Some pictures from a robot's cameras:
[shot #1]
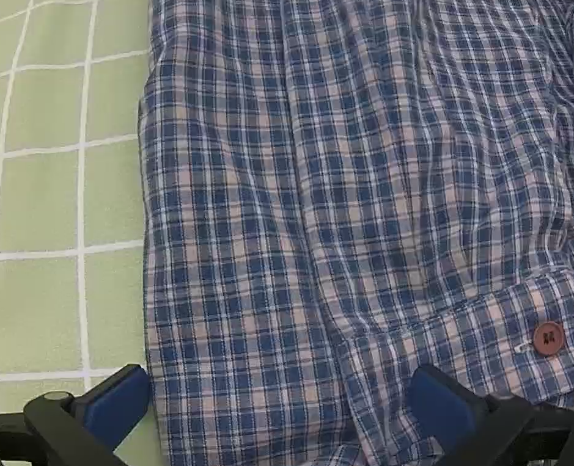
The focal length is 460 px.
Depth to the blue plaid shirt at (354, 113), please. Roughly 170 mm
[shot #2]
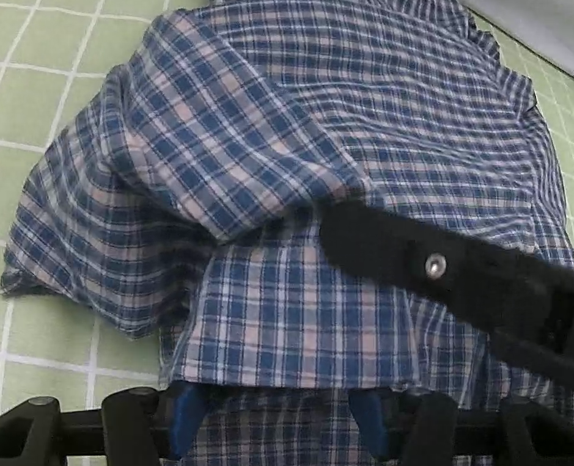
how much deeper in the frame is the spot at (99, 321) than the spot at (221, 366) Roughly 52 mm
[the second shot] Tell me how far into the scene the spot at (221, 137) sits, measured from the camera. Roughly 126 mm
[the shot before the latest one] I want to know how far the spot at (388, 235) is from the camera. Roughly 158 mm
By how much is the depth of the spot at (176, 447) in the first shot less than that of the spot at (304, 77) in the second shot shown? 74 mm
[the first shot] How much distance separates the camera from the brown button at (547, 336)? Roughly 147 mm
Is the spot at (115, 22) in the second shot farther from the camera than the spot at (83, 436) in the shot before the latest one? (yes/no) Yes
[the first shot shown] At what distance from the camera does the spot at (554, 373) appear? Roughly 142 mm
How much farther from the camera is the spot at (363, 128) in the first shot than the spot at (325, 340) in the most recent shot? 54 mm
